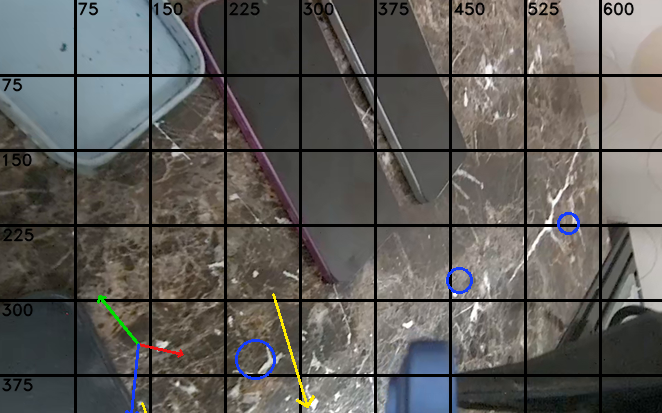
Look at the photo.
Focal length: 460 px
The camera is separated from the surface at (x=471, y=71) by 38.3 cm.
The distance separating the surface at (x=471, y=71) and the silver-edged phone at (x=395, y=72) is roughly 11.2 cm.
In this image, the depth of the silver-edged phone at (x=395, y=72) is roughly 30.3 cm.
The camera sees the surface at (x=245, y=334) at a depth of 22.7 cm.
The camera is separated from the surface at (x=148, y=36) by 21.4 cm.
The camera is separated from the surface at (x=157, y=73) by 21.5 cm.
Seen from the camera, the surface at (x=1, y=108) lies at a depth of 17.8 cm.
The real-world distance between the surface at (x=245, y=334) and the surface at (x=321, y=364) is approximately 5.0 cm.
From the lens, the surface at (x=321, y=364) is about 25.4 cm away.
